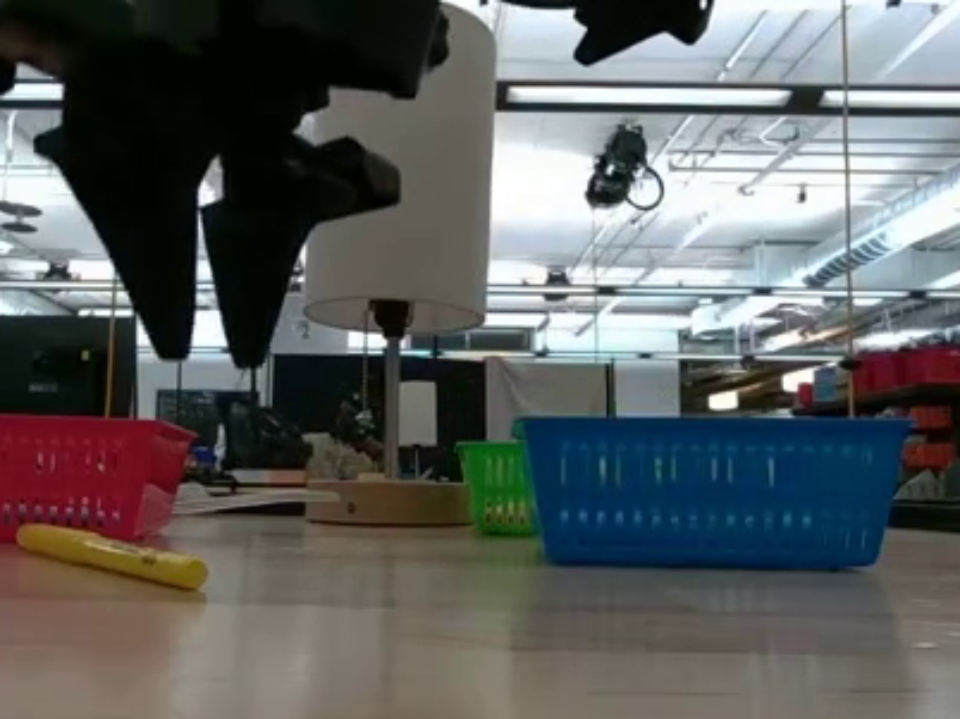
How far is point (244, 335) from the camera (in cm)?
28.7
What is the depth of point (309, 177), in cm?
28.6
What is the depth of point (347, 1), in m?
0.224
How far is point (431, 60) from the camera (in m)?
0.267
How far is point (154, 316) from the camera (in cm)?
25.3
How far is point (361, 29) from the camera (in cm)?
22.7
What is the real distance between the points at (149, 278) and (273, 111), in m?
0.085
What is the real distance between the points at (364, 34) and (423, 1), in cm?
3.2
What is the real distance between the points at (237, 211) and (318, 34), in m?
0.091
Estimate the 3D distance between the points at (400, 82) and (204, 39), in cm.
6.4
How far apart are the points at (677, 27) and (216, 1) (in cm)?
37.6
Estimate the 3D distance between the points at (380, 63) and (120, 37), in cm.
8.0
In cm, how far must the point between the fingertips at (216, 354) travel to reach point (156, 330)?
2.4
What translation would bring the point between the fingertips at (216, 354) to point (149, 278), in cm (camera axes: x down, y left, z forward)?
-2.4, 1.7, -2.0
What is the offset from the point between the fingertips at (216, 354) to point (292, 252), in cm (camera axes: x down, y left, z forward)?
-4.0, -2.4, 2.2
